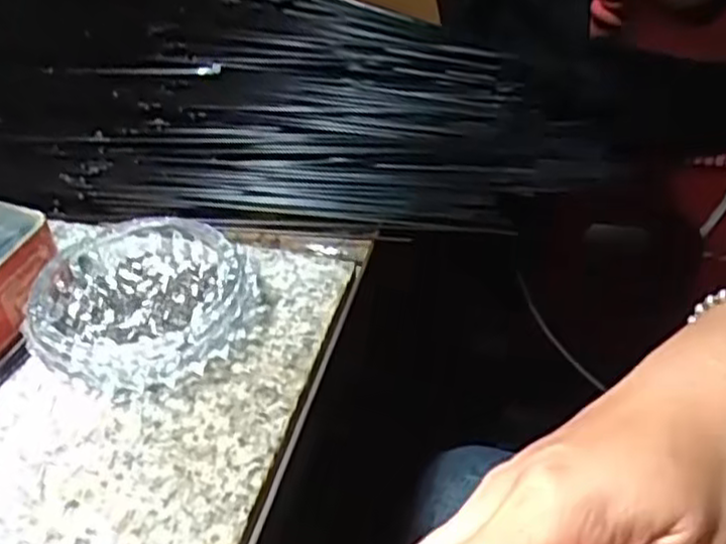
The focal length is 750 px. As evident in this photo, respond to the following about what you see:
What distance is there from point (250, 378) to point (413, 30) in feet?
1.37

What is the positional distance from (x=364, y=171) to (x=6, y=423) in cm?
29.8

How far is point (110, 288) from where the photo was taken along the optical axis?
17.82 inches

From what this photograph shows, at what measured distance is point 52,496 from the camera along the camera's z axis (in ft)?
1.17

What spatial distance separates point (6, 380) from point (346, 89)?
357mm

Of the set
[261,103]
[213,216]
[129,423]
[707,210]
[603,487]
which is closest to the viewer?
[603,487]

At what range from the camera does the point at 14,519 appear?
1.135 feet

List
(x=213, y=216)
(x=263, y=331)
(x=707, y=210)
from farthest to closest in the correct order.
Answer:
1. (x=707, y=210)
2. (x=213, y=216)
3. (x=263, y=331)

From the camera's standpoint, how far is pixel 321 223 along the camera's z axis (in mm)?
537

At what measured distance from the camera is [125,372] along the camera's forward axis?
0.39 metres

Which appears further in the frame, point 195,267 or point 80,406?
point 195,267

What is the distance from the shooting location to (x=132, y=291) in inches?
17.88

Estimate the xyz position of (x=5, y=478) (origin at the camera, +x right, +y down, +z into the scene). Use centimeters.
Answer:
(-17.2, 9.9, 36.2)

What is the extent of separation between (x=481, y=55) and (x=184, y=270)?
335 mm

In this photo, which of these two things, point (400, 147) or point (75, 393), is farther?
point (400, 147)

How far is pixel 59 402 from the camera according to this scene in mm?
399

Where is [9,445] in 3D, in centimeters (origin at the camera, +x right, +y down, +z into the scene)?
(-17.7, 8.7, 37.7)

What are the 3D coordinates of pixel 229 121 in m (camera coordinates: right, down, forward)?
(-0.110, -0.124, 0.620)

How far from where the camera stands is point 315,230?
538 mm

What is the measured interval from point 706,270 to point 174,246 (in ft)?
3.68

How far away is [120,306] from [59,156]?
0.20 meters

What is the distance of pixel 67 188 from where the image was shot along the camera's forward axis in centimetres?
55.5

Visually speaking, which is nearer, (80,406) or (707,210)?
(80,406)
